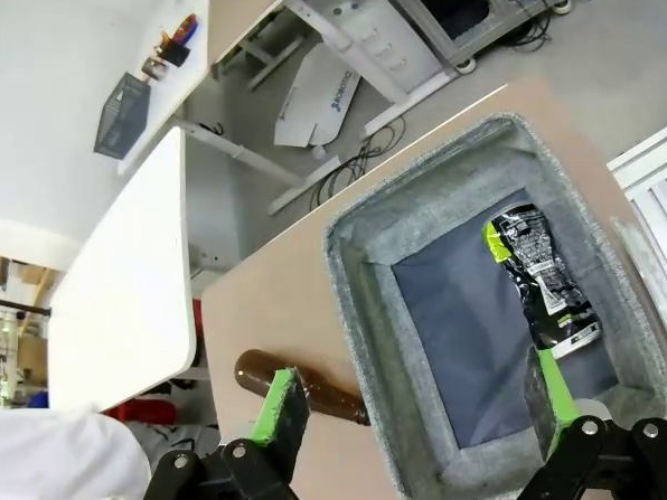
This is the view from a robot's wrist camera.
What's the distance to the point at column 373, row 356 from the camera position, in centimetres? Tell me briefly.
The point at column 373, row 356 sits about 35.7 centimetres away.
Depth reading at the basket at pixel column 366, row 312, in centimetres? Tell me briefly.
The basket at pixel column 366, row 312 sits about 38.9 centimetres away.
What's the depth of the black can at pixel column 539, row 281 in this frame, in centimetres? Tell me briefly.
Roughly 29.1 centimetres from the viewpoint.
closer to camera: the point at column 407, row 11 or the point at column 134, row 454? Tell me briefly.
Going with the point at column 134, row 454.
